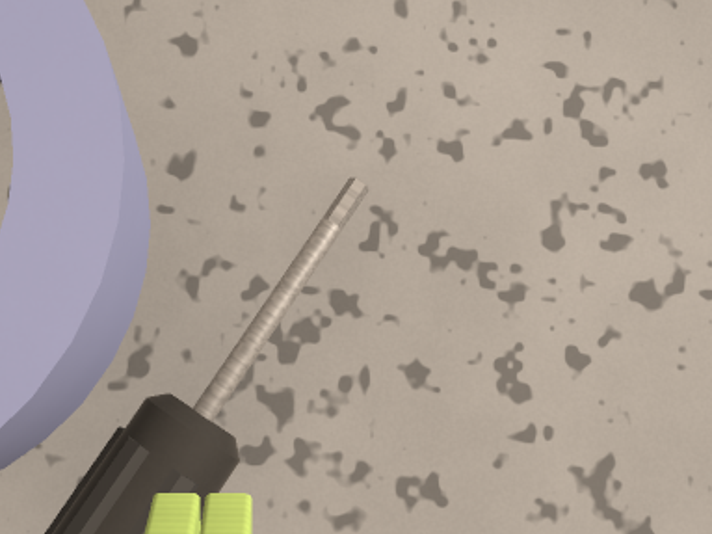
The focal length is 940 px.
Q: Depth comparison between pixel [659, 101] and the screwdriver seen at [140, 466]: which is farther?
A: pixel [659, 101]
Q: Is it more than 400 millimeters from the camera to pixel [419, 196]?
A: no
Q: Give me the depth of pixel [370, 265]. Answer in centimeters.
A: 19.1 centimeters
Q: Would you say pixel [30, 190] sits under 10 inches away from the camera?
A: yes
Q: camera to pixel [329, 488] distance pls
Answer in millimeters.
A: 183 millimeters
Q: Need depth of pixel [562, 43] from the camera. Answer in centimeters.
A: 20.4 centimeters
